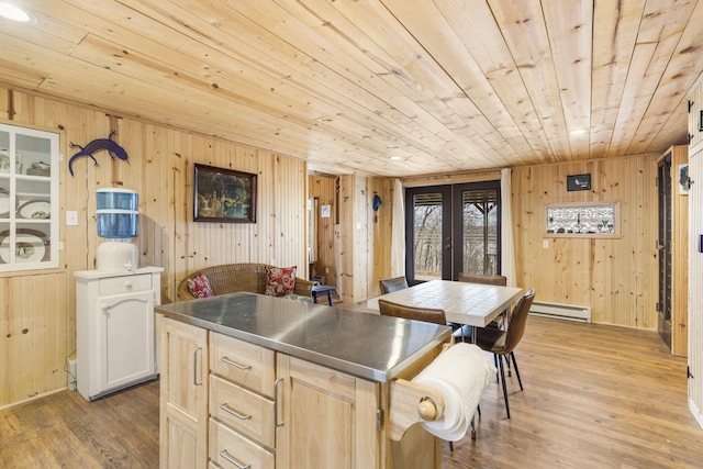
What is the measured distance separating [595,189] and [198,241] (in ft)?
17.1

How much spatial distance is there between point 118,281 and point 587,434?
347 centimetres

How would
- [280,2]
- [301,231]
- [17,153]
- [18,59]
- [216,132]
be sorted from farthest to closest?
1. [301,231]
2. [216,132]
3. [17,153]
4. [18,59]
5. [280,2]

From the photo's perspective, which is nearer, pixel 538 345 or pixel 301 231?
pixel 538 345

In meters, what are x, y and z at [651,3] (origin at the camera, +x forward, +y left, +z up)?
(1.50, -1.32, 1.01)

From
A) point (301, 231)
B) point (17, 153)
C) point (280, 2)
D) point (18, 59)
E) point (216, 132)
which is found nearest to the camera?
point (280, 2)

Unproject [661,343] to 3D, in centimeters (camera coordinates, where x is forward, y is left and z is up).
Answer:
(390, -354, -124)

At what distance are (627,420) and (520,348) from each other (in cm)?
137

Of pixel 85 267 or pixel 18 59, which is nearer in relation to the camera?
pixel 18 59

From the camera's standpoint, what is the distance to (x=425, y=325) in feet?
4.50

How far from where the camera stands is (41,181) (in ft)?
8.61

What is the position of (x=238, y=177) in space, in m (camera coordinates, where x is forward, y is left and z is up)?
(3.99, 1.31, 0.66)

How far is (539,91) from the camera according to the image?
2.44 metres

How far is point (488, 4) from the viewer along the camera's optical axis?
150 centimetres

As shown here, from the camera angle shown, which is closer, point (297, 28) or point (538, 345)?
point (297, 28)

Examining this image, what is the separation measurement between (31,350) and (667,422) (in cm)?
457

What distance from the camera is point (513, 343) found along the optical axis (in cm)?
235

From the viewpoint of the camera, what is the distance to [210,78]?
89.0 inches

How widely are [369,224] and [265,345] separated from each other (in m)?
5.27

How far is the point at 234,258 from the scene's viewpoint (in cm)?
402

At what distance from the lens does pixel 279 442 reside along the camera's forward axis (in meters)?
1.15

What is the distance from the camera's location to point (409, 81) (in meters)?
2.26

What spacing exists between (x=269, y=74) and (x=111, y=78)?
42.0 inches
